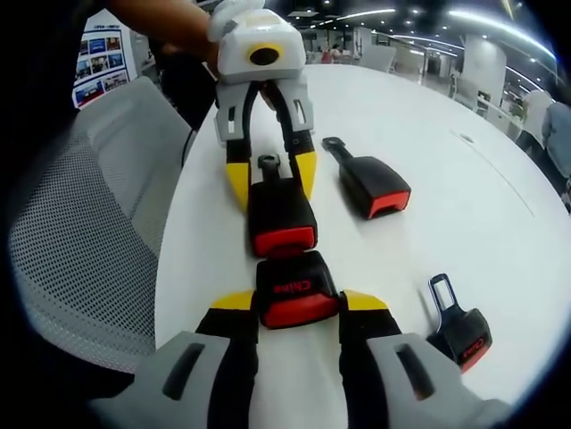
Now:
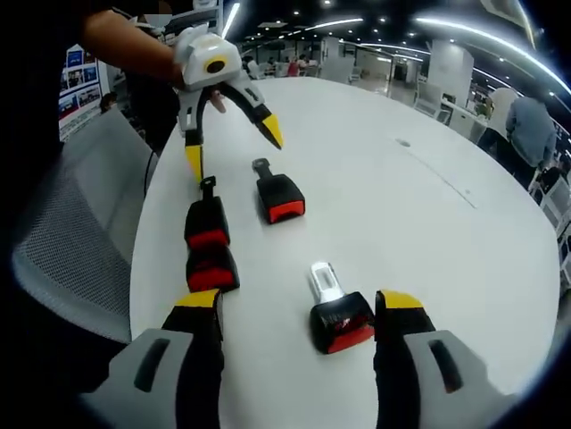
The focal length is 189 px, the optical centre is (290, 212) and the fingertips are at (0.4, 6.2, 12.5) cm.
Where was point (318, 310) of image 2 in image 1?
[444, 333]
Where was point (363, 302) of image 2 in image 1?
[484, 321]
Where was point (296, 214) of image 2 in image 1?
[396, 208]
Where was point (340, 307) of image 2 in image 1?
[466, 328]
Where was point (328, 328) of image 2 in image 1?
[456, 353]
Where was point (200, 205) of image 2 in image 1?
[265, 189]
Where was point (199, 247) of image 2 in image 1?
[274, 252]
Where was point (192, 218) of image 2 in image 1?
[256, 208]
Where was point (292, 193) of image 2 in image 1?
[395, 181]
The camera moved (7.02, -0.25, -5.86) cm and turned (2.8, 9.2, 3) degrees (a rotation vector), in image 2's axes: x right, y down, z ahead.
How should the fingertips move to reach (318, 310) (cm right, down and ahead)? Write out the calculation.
Match in image 1: (444, 333)
Lens distortion: too large to triangulate
Depth ≈ 13.8 cm
Right of the camera ≈ 2.3 cm
Down from the camera ≈ 8.0 cm
From the fingertips = (right, down, depth) − fingertips = (2.3, 8.0, 13.8) − (0.4, 6.2, 12.5) = (1.9, 1.8, 1.3) cm
Between the fingers? no
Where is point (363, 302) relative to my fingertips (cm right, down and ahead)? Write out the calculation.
Match in image 1: (484, 321)
Lens distortion: too large to triangulate
Depth ≈ 13.6 cm
Right of the camera ≈ 6.0 cm
Down from the camera ≈ 7.5 cm
From the fingertips = (right, down, depth) − fingertips = (6.0, 7.5, 13.6) − (0.4, 6.2, 12.5) = (5.6, 1.3, 1.1) cm
Between the fingers? no
